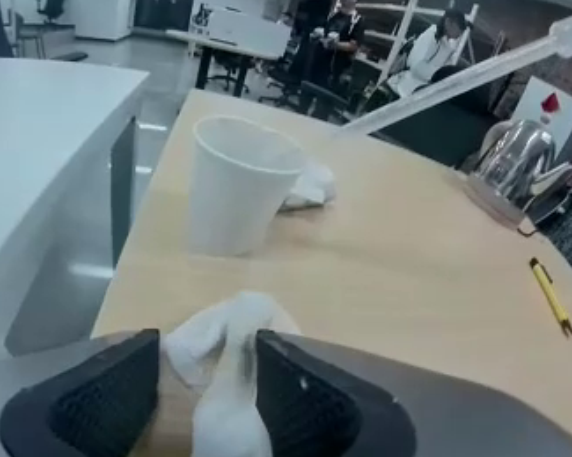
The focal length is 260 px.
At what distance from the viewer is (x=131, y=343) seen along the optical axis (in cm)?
8.4

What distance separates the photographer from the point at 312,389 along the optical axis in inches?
3.12

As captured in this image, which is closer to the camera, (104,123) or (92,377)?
(92,377)

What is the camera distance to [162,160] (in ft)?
0.649

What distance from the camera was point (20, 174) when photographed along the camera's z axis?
11.8 centimetres

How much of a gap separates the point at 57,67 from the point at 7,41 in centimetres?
75.7

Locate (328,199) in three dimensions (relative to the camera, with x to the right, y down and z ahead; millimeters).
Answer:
(38, -25, 242)

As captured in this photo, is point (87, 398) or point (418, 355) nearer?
point (87, 398)

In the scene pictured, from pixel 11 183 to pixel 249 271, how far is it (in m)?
0.167

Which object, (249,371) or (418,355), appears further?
(418,355)

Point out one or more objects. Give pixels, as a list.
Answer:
- crumpled white tissue (224, 413)

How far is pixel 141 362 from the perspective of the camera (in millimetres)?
85

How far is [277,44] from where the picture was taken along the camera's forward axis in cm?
178.3

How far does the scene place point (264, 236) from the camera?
0.176m

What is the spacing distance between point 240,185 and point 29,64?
542mm

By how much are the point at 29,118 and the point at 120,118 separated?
0.390ft

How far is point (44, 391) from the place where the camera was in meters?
0.044

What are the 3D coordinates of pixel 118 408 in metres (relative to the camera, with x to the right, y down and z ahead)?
(-0.052, 0.065, 0.070)
